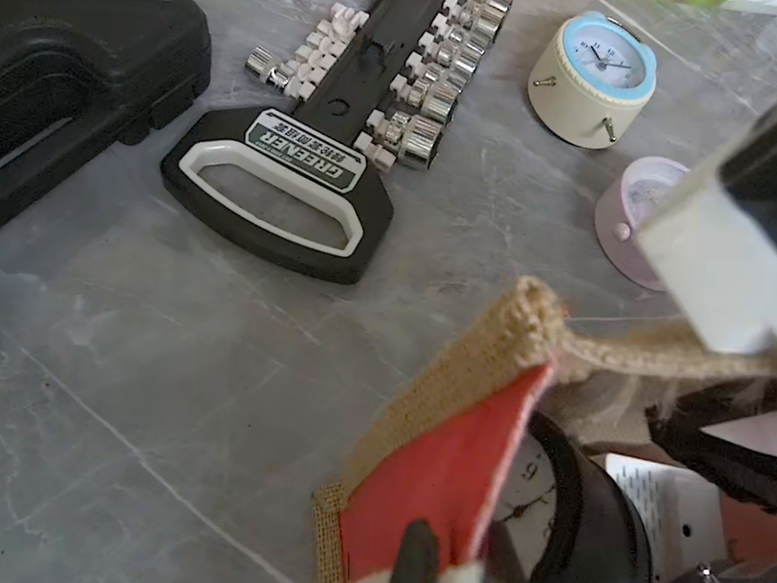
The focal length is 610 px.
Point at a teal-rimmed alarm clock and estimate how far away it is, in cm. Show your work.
Pixel: (591, 82)
Edges: (555, 133), (627, 30)
Apparent size = √((627 - 555)² + (133 - 30)²) = 126 px
Real size ≈ 9.4 cm
Distance from the camera = focal length · real size / apparent size = 610 · 9.4 / 126 = 45.5 cm
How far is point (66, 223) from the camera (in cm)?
32.4
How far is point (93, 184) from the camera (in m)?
0.34
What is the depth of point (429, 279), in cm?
37.3
